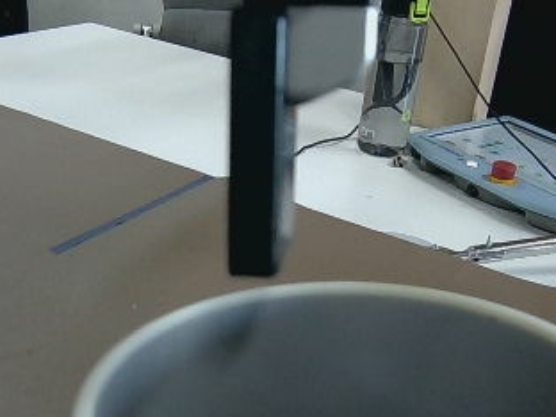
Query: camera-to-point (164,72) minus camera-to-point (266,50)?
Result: It's 48.8 in deeper.
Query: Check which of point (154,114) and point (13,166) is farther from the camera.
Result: Point (154,114), it's more distant.
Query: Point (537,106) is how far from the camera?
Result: Point (537,106) sits about 56.8 in away.
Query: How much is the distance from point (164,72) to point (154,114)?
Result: Around 9.3 in, point to point.
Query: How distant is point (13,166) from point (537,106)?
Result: Somewhere around 39.6 in.
